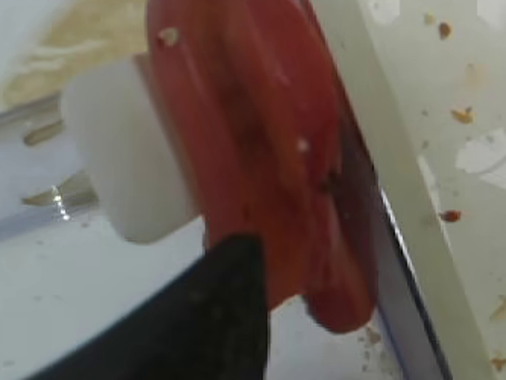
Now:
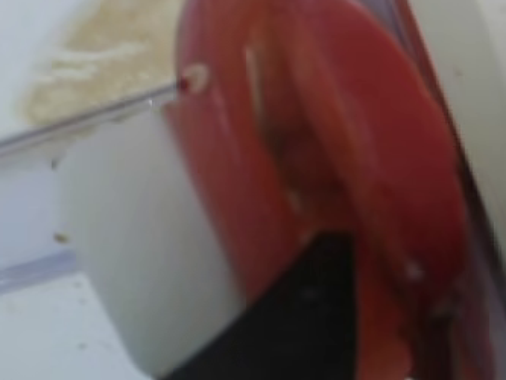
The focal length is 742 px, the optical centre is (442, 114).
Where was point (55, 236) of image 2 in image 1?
[22, 199]
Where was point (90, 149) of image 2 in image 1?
[90, 82]
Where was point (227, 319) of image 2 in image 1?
[182, 210]
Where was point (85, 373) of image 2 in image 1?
[43, 320]
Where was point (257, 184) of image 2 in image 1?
[206, 107]
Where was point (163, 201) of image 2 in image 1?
[138, 122]
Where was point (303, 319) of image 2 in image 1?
on the gripper
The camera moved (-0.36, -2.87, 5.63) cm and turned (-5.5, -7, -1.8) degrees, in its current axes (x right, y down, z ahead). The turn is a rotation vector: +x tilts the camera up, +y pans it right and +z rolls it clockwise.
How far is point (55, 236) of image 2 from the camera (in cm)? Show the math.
In image 1: (22, 199)
Lens distortion: too large to triangulate
Depth ≈ 17.5 cm
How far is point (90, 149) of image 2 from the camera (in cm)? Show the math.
In image 1: (90, 82)
Lens distortion: small
Corrected for the turn = (90, 82) rotated by (5.5, 7, 1.8) degrees = (195, 4)
Disparity in y = 4 − 149 = -145 px
Pixels from centre = 4 − 114 = -110 px
Depth = (focal length × move down − pixels from centre × move ahead) ÷ disparity = (742 × (-2.87) − (-110) × 5.63) ÷ (-145) = (-2129.54 − (-619.3)) ÷ (-145) = -1510.24 ÷ (-145) = 10.4 cm
